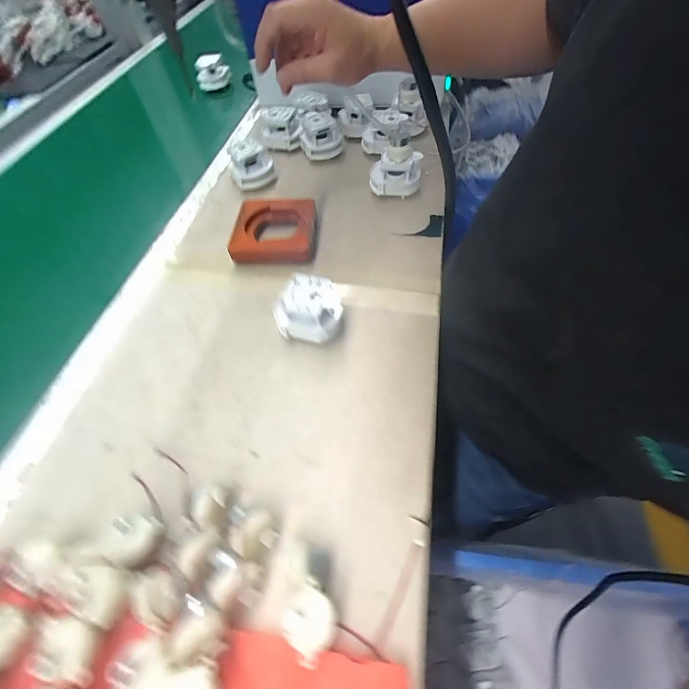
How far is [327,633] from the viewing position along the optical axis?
0.217 m

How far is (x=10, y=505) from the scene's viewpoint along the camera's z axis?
0.952 feet

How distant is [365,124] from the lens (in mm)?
533

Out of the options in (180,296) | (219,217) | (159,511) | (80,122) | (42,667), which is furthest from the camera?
(80,122)

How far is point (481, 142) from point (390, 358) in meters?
1.014

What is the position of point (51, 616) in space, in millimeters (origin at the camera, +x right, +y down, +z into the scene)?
(-192, 178, 220)

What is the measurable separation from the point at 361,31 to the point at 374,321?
308 millimetres

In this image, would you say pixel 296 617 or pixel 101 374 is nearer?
pixel 296 617

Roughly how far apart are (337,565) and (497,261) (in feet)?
0.944

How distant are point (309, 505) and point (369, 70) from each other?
462 mm

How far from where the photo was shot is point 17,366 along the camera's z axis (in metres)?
0.777

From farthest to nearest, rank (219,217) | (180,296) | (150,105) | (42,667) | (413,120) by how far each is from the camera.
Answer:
(150,105)
(413,120)
(219,217)
(180,296)
(42,667)

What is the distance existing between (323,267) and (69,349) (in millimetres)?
860

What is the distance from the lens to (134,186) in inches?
40.93

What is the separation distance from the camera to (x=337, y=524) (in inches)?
10.44

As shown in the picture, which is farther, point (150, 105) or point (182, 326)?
point (150, 105)

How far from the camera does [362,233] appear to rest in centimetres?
45.7

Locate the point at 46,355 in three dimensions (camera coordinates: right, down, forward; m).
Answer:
(-0.747, 0.028, 0.841)

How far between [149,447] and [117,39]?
1003 millimetres

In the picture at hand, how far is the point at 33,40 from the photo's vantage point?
74.5 cm

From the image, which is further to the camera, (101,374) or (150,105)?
(150,105)

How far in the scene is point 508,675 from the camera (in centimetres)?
50.6

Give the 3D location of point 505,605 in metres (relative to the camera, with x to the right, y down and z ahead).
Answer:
(0.256, 0.415, 0.533)
